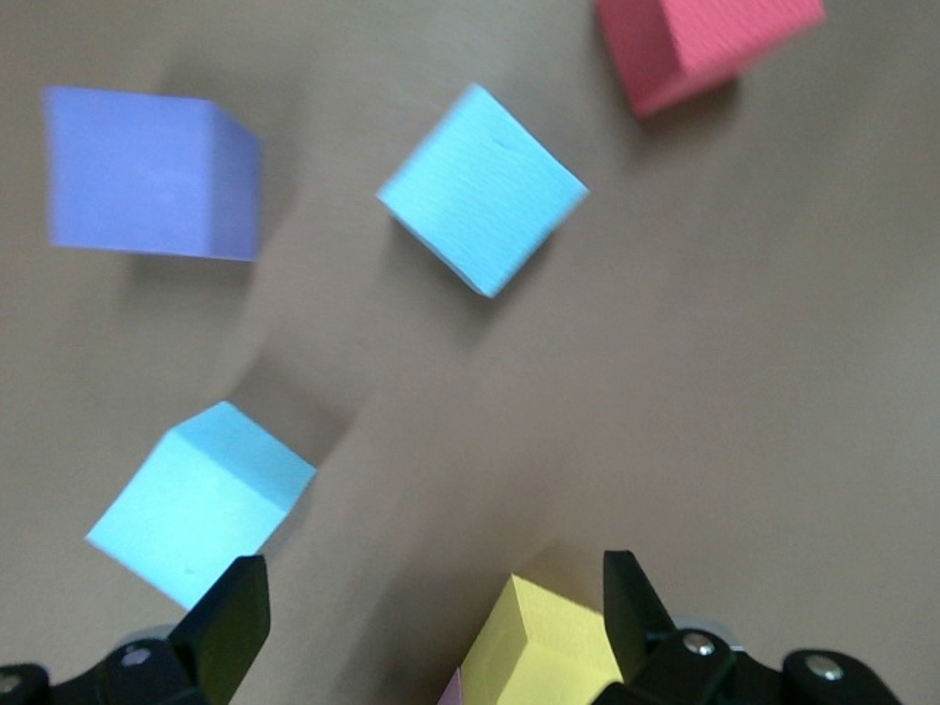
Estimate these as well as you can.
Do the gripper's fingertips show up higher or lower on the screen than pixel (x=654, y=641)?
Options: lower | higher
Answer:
higher
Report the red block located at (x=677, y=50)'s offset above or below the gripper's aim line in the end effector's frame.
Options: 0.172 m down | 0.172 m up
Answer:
0.172 m up
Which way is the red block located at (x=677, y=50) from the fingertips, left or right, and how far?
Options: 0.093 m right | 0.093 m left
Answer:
0.093 m right
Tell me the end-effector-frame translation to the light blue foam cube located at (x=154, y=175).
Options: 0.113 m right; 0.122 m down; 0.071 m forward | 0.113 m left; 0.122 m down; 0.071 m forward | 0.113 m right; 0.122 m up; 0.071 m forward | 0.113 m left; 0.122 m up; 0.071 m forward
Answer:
0.113 m left; 0.122 m up; 0.071 m forward
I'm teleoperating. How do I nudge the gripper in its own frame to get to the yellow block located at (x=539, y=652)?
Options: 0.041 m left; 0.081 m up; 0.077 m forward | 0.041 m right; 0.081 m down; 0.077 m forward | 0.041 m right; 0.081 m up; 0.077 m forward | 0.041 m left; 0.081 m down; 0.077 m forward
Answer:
0.041 m right; 0.081 m down; 0.077 m forward
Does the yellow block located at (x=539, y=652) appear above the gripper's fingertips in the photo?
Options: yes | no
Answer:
no
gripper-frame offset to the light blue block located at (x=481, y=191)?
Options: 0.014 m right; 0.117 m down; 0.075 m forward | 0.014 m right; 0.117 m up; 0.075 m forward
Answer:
0.014 m right; 0.117 m up; 0.075 m forward
